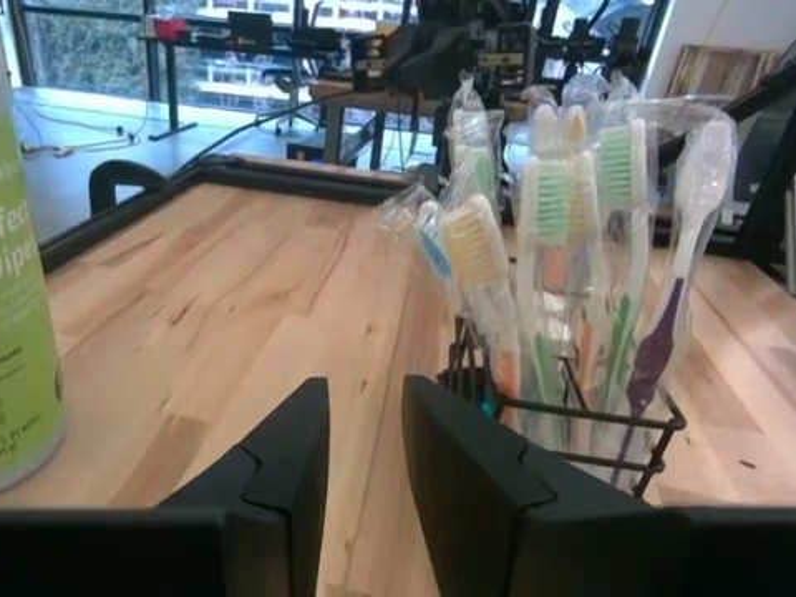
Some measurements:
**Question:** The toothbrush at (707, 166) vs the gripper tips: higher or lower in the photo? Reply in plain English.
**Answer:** In the photo, the toothbrush at (707, 166) appears higher than the gripper tips.

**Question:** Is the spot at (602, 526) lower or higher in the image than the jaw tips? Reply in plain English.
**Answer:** In the image, the spot at (602, 526) appears lower than the jaw tips.

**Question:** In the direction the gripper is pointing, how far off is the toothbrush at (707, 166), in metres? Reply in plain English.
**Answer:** For the fingertips to be even with the toothbrush at (707, 166), the arm must advance 0.09 m.

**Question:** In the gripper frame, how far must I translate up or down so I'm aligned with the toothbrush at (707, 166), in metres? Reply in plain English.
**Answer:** For the arm to point straight at the toothbrush at (707, 166), its up/down shift in the gripper's frame is 0.04 m up.

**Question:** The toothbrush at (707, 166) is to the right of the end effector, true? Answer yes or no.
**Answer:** yes

